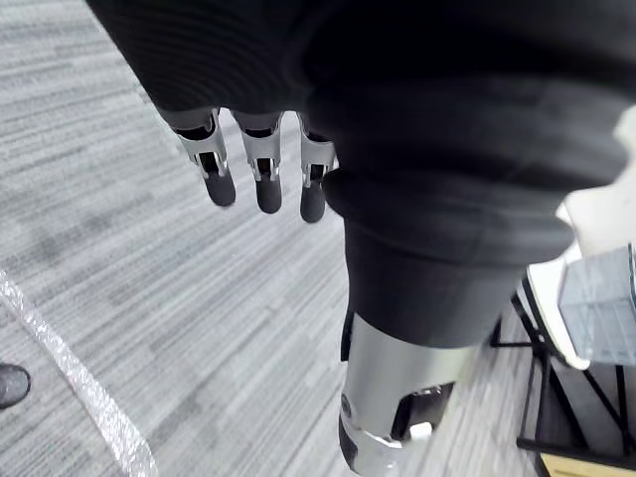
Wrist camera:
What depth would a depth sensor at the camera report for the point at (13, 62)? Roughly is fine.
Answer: The depth of the point at (13, 62) is 56 centimetres.
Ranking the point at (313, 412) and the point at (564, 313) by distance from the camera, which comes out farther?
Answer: Of the two, the point at (313, 412) and the point at (564, 313), the farther is the point at (564, 313).
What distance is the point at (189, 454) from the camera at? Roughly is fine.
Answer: From the lens, the point at (189, 454) is about 57 centimetres away.
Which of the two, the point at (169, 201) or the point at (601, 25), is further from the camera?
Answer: As for the point at (169, 201) and the point at (601, 25), the farther away is the point at (169, 201).
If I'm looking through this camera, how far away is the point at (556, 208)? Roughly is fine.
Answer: From the lens, the point at (556, 208) is about 6 centimetres away.
